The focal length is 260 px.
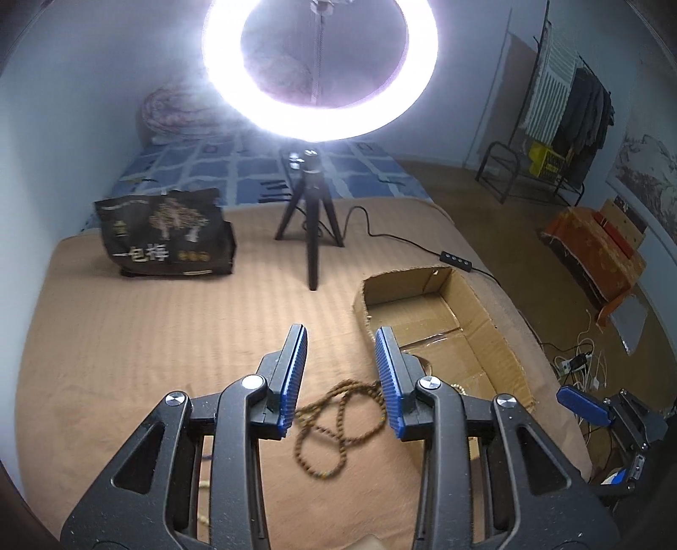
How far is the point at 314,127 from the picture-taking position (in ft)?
0.929

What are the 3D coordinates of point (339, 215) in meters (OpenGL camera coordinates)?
(0.001, 0.112, -0.551)

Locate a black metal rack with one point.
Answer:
(526, 176)

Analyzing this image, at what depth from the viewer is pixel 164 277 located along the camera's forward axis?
14.41 inches

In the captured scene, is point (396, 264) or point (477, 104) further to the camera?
point (477, 104)

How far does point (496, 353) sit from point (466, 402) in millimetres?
307

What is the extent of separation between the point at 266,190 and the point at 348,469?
1.969 feet

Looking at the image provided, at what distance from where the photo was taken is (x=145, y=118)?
67.5cm

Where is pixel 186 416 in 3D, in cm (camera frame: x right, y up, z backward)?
(-4.6, -4.5, -5.9)

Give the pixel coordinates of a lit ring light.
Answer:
(320, 68)

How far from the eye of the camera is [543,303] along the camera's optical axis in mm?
913

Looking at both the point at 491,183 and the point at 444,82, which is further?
the point at 491,183

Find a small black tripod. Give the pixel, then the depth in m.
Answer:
(311, 212), 0.360 m

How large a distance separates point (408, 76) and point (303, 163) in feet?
0.582

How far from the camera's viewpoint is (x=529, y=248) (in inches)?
47.31

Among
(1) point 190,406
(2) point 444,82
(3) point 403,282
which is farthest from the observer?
(2) point 444,82

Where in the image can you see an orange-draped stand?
(593,250)

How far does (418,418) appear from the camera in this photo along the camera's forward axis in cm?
6.7

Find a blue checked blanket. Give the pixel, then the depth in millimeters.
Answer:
(237, 169), 677 millimeters

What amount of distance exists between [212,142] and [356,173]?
0.568 metres

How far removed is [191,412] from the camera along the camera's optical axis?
6.3 cm

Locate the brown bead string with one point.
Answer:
[326,427]

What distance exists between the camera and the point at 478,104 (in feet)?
4.930
